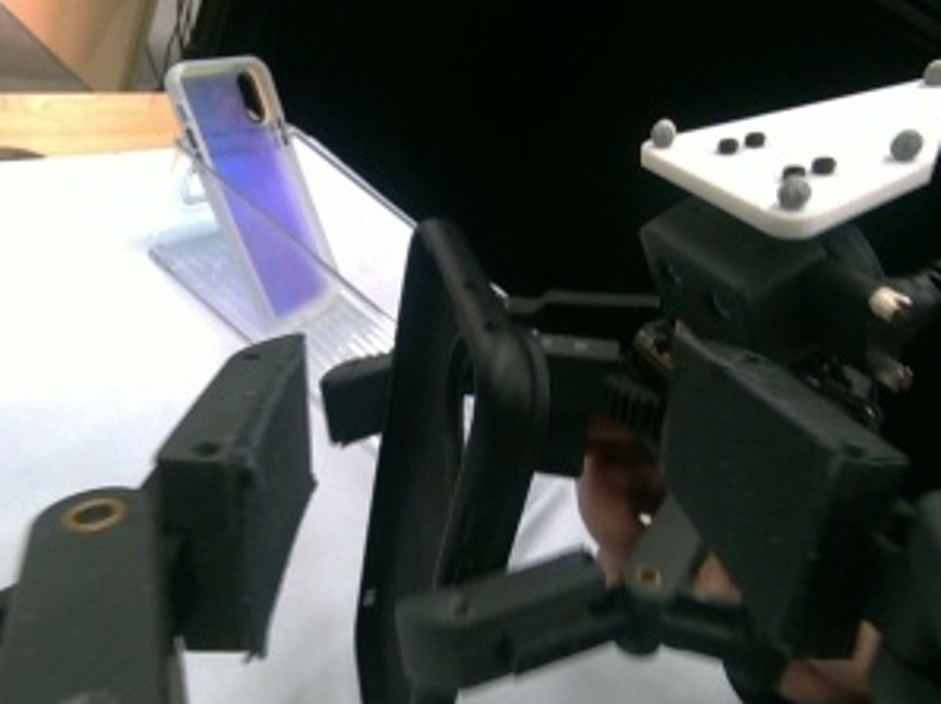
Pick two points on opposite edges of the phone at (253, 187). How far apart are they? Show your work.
Real span ≈ 14.6 cm
Endpoints: (211, 61), (296, 316)
Apparent span = √((296 - 211)² + (316 - 61)²) = 269 px
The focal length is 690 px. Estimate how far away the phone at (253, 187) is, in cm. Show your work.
Distance = focal length × real span / apparent span = 690 × 14.6 / 269 = 37.4 cm
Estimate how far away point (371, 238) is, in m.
0.515
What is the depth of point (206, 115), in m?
0.364
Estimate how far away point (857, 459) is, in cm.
6.9
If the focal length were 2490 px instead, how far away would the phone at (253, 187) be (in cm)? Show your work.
Distance = focal length × real span / apparent span = 2490 × 14.6 / 269 = 135.1 cm
